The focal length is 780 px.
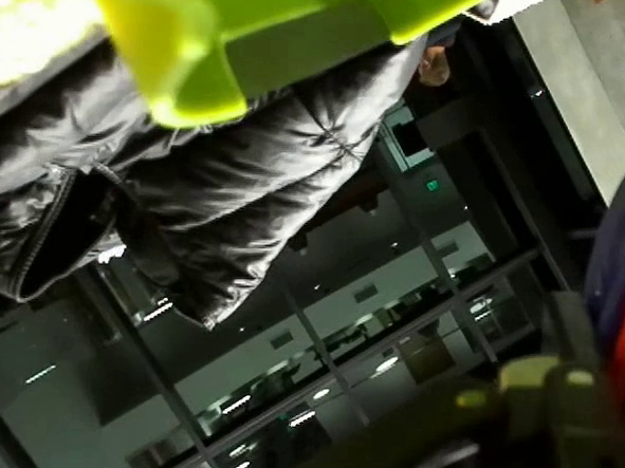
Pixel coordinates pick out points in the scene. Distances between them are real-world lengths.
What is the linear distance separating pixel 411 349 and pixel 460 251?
26.66 inches

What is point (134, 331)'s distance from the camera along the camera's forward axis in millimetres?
4793

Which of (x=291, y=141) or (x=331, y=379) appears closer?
(x=291, y=141)

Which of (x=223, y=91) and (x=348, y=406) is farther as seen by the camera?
(x=348, y=406)

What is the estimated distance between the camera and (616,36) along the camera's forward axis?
426.2 cm

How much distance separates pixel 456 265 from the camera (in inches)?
187.41

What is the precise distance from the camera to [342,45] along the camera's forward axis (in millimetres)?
189

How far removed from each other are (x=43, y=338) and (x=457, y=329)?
7.898ft

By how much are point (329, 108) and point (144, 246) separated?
6.41 inches

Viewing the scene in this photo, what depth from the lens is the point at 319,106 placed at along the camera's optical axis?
40.4cm

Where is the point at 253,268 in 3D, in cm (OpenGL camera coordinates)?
(-3.4, -2.1, -47.3)

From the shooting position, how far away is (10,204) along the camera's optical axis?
1.401 ft

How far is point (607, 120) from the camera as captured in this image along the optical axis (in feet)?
14.06

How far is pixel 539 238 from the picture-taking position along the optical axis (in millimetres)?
4619

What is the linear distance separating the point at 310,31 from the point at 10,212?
0.29m

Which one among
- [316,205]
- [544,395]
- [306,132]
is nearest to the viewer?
[544,395]

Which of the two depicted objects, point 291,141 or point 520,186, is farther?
point 520,186

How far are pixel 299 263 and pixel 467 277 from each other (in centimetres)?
103.5

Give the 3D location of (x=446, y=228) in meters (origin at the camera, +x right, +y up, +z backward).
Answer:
(0.836, 0.036, -4.791)

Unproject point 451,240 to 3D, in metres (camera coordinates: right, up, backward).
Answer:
(0.862, -0.037, -4.783)

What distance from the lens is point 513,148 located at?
4.67 metres

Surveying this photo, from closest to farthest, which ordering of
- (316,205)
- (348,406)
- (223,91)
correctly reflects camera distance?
(223,91) < (316,205) < (348,406)

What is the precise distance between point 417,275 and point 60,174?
4.43 meters
